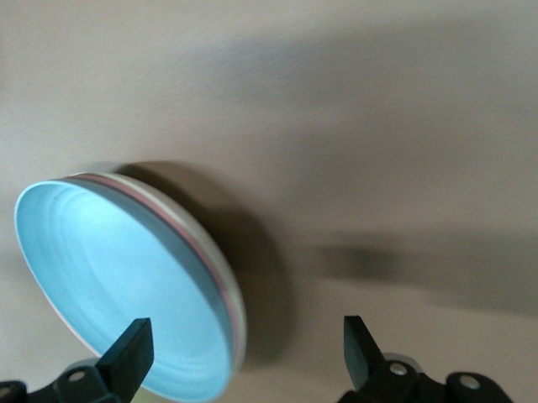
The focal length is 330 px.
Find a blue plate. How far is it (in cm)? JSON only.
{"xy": [111, 264], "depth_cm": 27.9}
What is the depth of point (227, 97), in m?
0.19
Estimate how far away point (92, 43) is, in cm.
21.7
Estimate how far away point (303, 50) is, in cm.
15.8
